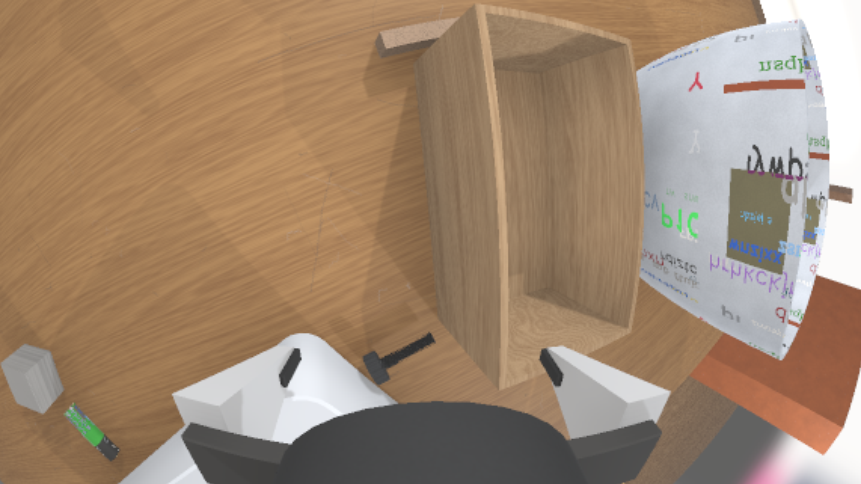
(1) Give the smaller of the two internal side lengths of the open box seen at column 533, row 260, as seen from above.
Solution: 7.5 centimetres
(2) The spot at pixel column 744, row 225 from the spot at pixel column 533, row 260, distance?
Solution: 12.9 centimetres
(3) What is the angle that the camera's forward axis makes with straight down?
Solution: 23 deg
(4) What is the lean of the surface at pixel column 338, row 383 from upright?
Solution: 0 deg
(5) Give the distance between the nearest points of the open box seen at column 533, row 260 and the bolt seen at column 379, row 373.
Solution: 0.8 centimetres
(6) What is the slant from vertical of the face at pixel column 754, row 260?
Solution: 1 deg
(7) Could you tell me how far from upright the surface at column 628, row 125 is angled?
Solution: 0 deg
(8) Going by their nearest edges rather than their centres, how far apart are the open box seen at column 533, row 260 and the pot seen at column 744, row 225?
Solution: 1.3 centimetres
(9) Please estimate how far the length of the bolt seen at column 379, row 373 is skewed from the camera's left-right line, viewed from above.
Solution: 24 deg
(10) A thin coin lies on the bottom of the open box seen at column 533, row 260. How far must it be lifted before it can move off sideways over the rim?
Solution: 7.1 centimetres
